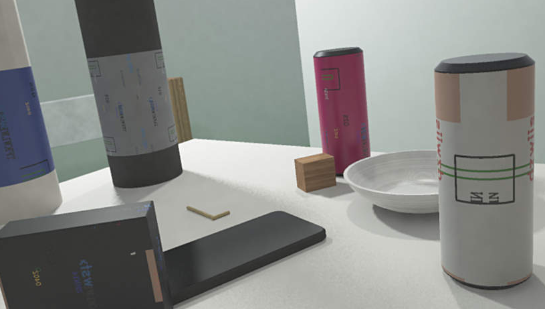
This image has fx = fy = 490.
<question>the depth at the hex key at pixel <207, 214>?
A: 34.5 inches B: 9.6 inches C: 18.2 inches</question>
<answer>C: 18.2 inches</answer>
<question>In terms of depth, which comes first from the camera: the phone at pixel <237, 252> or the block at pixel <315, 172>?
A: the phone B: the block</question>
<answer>A: the phone</answer>
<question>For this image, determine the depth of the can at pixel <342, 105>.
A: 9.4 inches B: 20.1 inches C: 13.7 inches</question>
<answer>B: 20.1 inches</answer>
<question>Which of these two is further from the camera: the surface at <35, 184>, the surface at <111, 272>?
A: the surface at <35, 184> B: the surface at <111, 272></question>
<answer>A: the surface at <35, 184></answer>
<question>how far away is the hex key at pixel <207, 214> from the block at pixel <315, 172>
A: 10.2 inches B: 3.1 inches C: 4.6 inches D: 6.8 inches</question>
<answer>C: 4.6 inches</answer>
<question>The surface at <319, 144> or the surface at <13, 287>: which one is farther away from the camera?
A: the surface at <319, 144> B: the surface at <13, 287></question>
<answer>A: the surface at <319, 144></answer>
